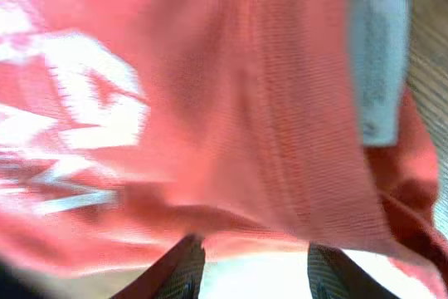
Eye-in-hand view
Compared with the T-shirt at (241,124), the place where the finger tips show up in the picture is lower.
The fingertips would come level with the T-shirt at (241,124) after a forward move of 1.3 inches.
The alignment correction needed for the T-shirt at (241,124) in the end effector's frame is 0.2 inches to the left and 1.3 inches up.
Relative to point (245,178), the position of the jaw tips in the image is lower.
